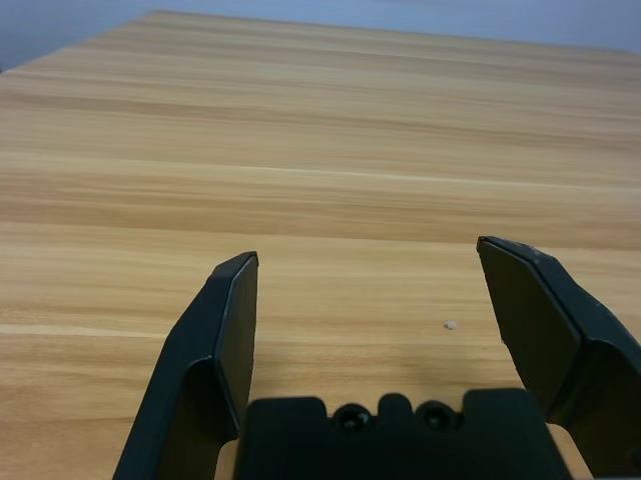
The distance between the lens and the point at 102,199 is 235 millimeters.
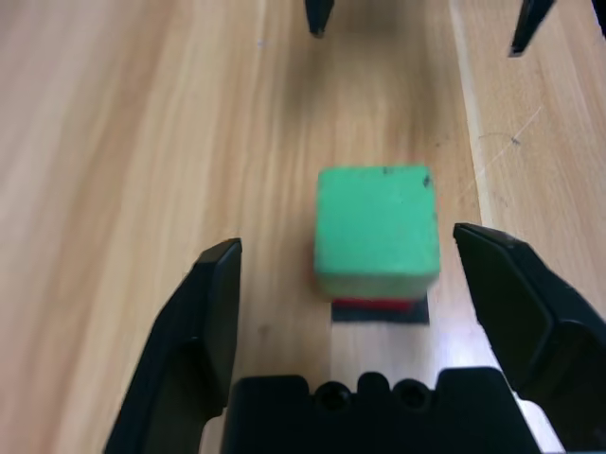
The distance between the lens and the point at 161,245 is 218 millimeters.
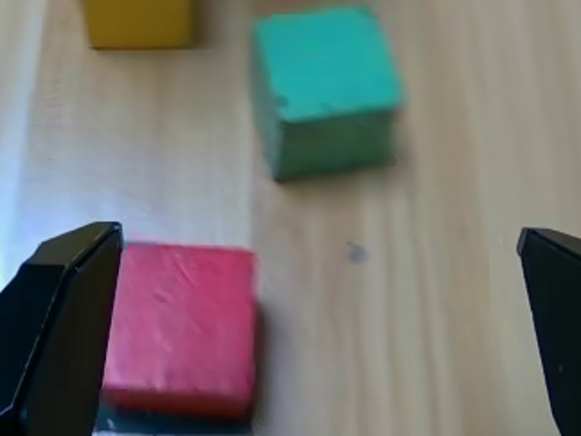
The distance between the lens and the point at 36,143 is 247 millimeters.
